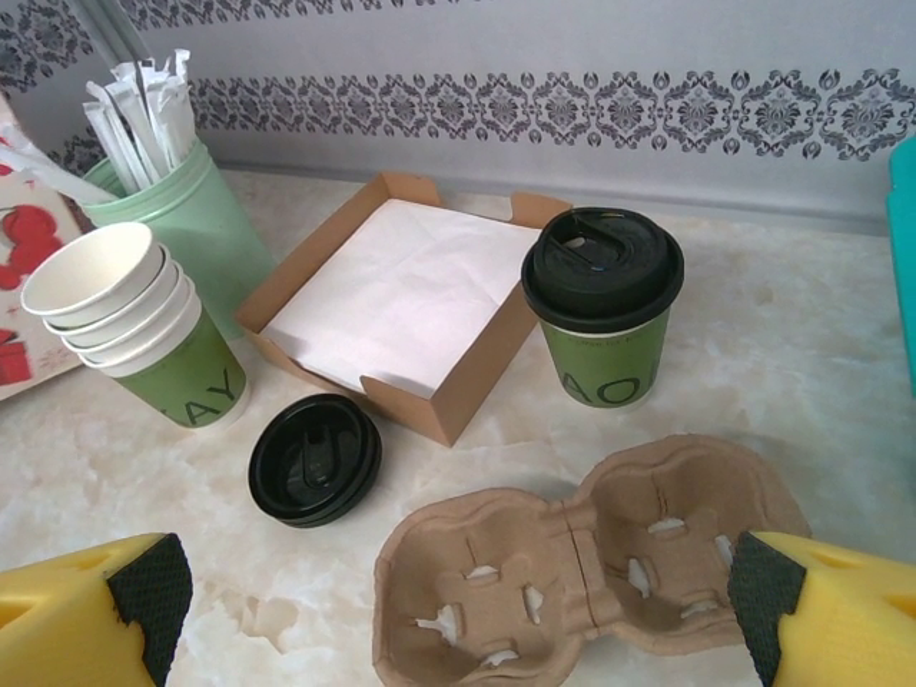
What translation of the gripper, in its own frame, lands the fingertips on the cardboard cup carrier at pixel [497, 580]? Right 0.9 in, down 7.4 in, forward 6.5 in
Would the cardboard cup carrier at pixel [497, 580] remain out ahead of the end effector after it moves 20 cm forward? No
